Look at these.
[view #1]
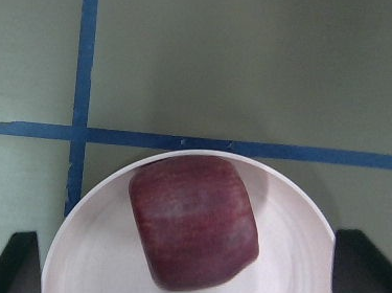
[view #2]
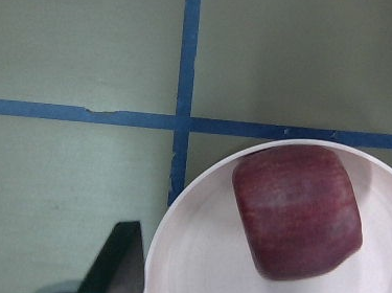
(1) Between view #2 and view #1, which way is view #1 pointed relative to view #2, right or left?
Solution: right
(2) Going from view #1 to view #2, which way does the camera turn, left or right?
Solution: left
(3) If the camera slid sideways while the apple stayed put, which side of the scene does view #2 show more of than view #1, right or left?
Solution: left
